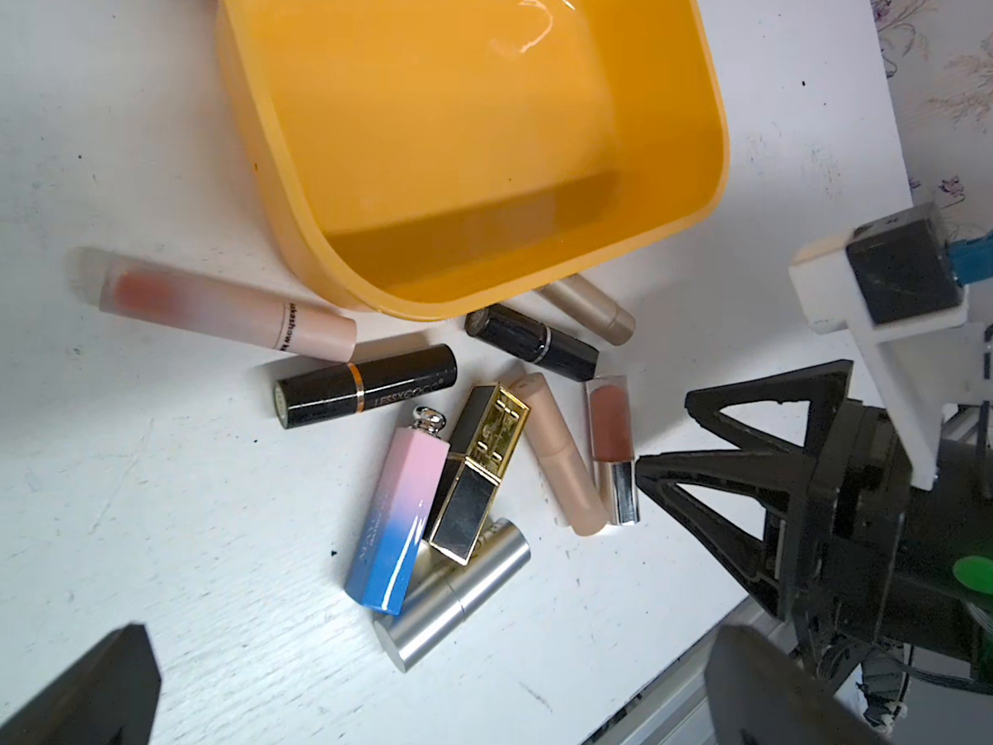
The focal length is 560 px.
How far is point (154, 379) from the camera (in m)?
0.21
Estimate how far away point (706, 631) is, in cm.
35.6
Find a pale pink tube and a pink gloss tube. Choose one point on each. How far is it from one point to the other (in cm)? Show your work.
Pale pink tube: pixel (549, 436), depth ≈ 27.9 cm
Pink gloss tube: pixel (203, 304), depth ≈ 20.3 cm
Offset in the image plane ≈ 15.1 cm
Depth offset = 27.9 - 20.3 = 7.6 cm
Total distance = √(offset in the image plane² + depth offset²) = √(15.1² + 7.6²) = 16.9 cm
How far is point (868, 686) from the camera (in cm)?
42.3
